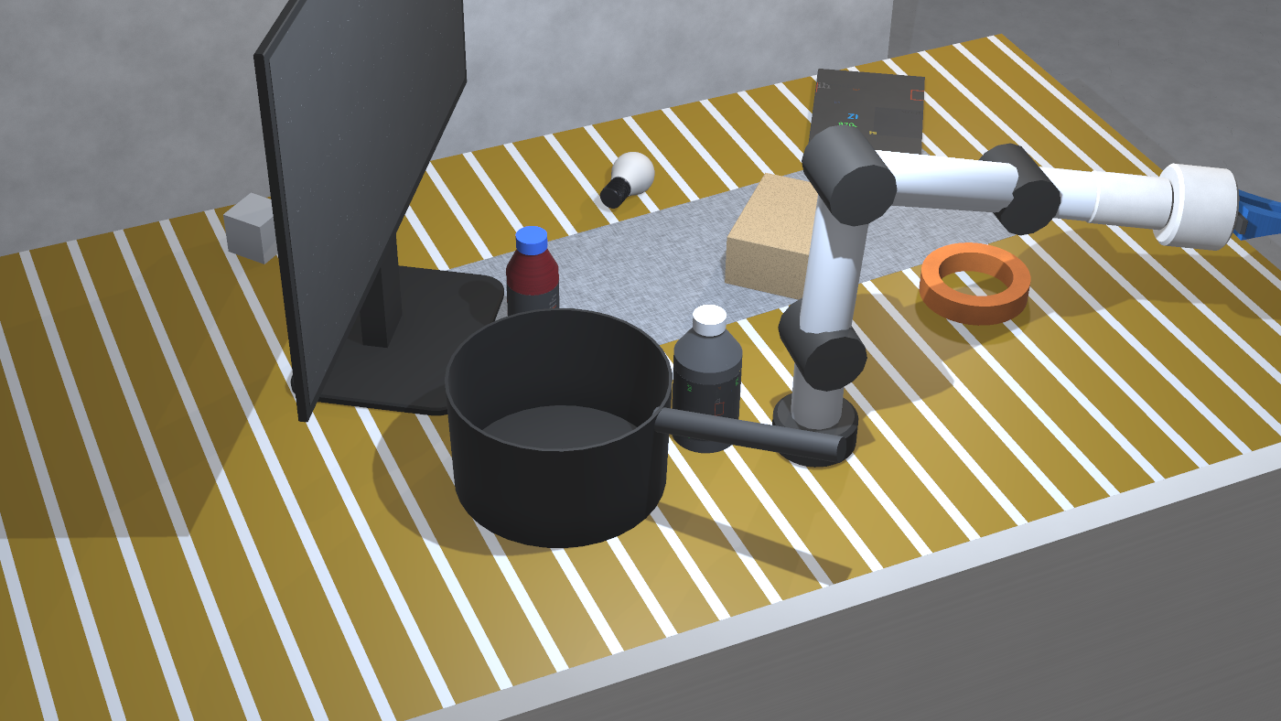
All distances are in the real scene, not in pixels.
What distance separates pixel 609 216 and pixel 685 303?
0.572 feet

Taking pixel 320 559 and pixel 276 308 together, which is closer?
pixel 320 559

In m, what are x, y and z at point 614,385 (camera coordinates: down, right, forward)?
(0.023, -0.024, 1.855)

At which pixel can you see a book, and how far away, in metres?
[871,107], 2.298 metres

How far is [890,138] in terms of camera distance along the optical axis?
7.368ft

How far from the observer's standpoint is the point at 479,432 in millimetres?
1684

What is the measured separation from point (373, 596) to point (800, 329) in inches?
17.30

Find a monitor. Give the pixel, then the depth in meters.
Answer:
(353, 193), 1.724 meters

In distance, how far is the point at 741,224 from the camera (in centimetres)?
202.9

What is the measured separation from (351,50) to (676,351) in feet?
1.30

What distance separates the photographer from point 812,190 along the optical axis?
81.85 inches

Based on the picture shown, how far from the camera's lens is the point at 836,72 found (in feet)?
7.74

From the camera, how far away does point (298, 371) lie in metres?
1.63

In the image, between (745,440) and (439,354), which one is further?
(439,354)

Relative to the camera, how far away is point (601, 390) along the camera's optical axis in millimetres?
1865

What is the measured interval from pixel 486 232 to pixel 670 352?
281mm

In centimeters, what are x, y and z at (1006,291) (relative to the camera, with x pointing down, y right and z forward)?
(-7.0, 37.0, 200.4)

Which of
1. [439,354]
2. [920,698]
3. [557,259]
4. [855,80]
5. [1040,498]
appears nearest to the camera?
[920,698]

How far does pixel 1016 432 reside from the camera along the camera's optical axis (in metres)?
1.87
